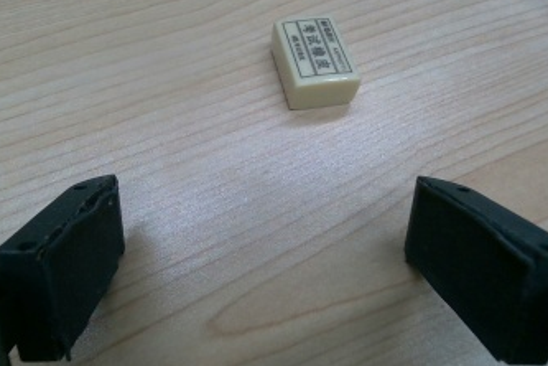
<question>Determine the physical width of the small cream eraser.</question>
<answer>24 mm</answer>
